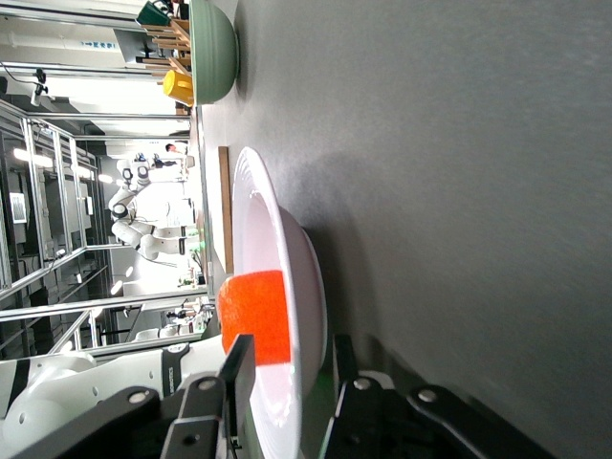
Question: Is it the spot at 586,213 or the spot at 430,182 that's closer to the camera? Tell me briefly.
Answer: The spot at 586,213, it seems.

Question: Tell me the distance between the spot at 430,182 and the spot at 531,359. Tell me briefly.
Answer: 58 mm or so.

Question: does the spot at 531,359 exceed 37 mm in distance from the camera
(yes/no)
Answer: Yes

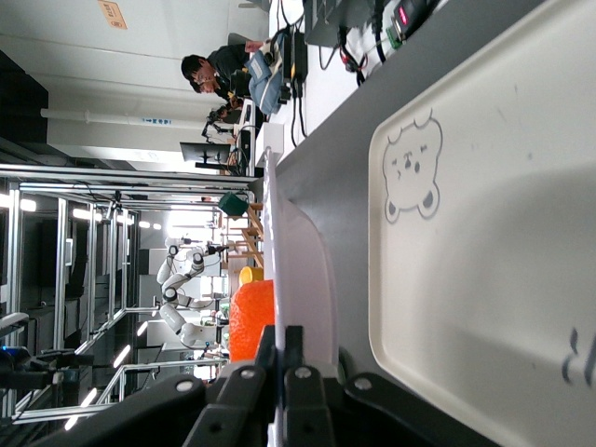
Question: Is it the spot at 407,218 or the spot at 311,338 that's closer to the camera? Tell me briefly.
Answer: The spot at 311,338, it seems.

Question: Tell me the distance between the spot at 407,218 and the spot at 535,302. Tell me briefly.
Answer: 162 mm or so.

Question: does the spot at 535,302 exceed 90 mm in distance from the camera
(yes/no)
Answer: Yes

